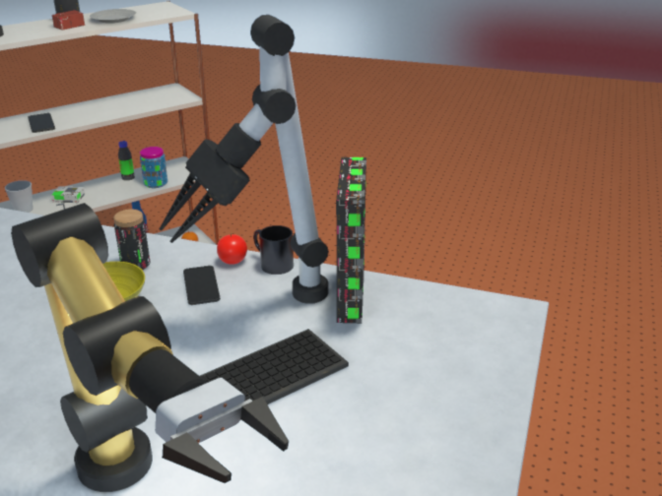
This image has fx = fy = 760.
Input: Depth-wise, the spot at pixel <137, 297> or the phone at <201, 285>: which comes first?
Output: The spot at pixel <137, 297>.
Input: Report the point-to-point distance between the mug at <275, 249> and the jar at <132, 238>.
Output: Approximately 31 cm.
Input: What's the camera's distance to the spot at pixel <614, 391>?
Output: Approximately 263 cm.
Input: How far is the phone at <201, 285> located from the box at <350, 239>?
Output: Approximately 39 cm.
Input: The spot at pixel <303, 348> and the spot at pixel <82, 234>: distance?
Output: Approximately 55 cm.
